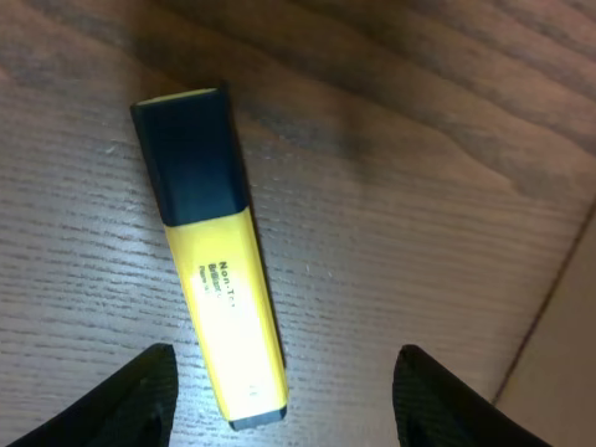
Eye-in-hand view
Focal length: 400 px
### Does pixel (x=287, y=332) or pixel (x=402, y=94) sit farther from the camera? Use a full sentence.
In terms of distance to the camera, between pixel (x=287, y=332) and pixel (x=402, y=94) the larger belongs to pixel (x=287, y=332).

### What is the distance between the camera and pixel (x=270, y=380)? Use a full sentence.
The z-distance from the camera to pixel (x=270, y=380) is 13.4 cm.

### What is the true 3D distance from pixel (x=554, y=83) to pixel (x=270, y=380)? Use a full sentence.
Pixel (x=554, y=83) and pixel (x=270, y=380) sit about 13.5 cm from each other.

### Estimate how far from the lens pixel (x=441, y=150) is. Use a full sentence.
From the lens, pixel (x=441, y=150) is about 13.4 cm away.

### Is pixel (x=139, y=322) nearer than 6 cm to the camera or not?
No.

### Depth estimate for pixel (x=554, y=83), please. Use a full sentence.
Pixel (x=554, y=83) sits 13.4 cm from the camera.

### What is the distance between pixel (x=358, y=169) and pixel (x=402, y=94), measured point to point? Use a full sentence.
A straight line from pixel (x=358, y=169) to pixel (x=402, y=94) would be 2.6 cm long.

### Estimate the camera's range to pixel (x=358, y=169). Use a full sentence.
The distance from the camera to pixel (x=358, y=169) is 13.1 cm.

